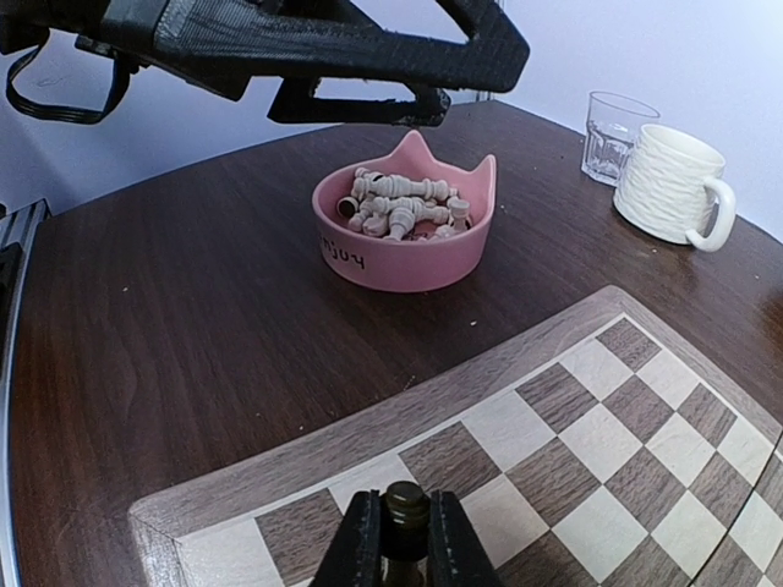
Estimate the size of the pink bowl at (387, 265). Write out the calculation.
Actual size ≈ 12.4 cm
Edge pixels: (318, 185), (485, 239)
Apparent size = sqrt((485 - 318)^2 + (239 - 185)^2) = 176 px
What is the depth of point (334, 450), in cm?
15.5
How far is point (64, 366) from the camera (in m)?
0.20
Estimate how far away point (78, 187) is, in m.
0.40
